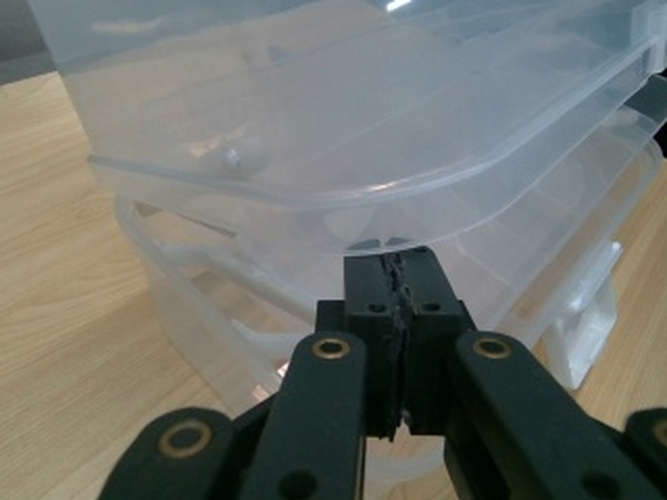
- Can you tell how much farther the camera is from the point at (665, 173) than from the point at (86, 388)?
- ~24 centimetres
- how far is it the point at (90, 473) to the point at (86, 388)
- ~5 centimetres
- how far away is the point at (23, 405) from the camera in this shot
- ~24 centimetres
